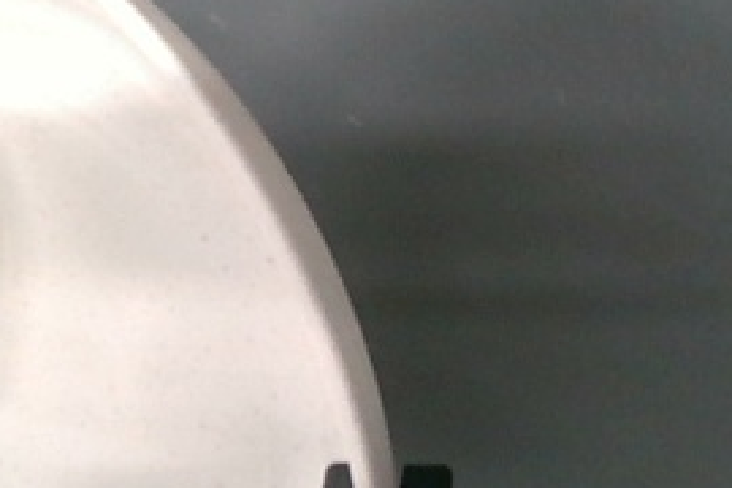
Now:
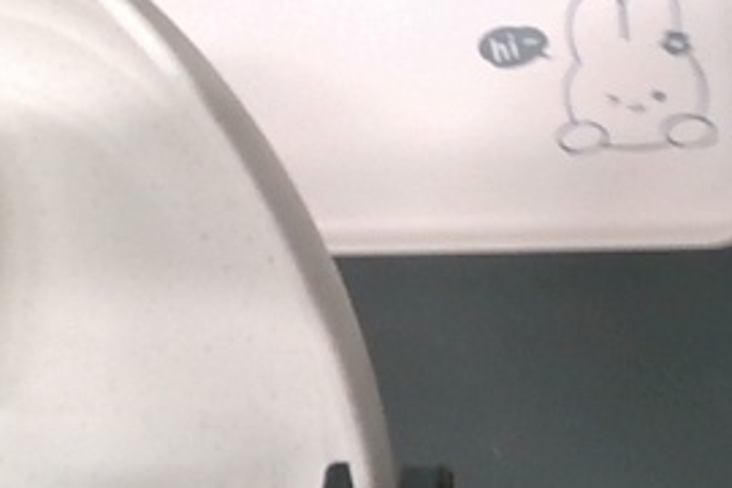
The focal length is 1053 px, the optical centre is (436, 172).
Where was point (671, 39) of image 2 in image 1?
out of view
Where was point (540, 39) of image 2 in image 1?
out of view
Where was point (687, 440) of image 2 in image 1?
out of view
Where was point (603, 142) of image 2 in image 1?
out of view
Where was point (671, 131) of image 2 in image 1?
out of view
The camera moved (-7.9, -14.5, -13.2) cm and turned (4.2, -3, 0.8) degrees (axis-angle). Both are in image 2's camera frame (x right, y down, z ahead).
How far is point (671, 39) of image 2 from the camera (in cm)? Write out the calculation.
Same point in image 1: out of view, so can't triangulate
Depth by eye ≈ 38.7 cm
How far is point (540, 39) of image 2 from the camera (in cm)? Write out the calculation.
Same point in image 1: out of view, so can't triangulate
Depth by eye ≈ 40.5 cm
